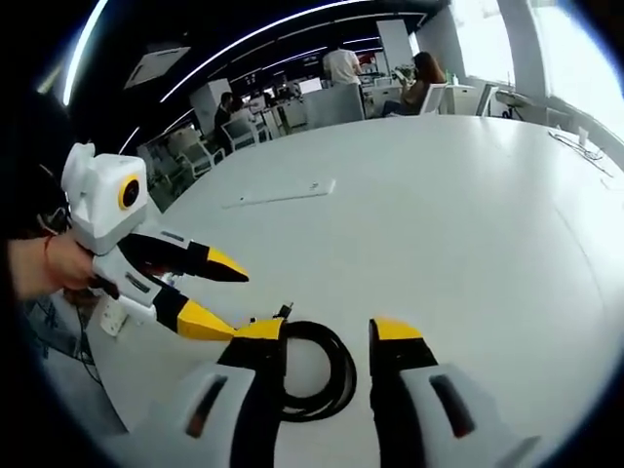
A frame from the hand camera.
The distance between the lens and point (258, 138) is 266.6 cm.
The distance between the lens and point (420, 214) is 27.2 cm.
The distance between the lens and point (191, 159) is 262.7 cm.
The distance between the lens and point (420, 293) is 18.5 cm.
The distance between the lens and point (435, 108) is 142.7 cm.
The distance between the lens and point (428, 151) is 42.4 cm.
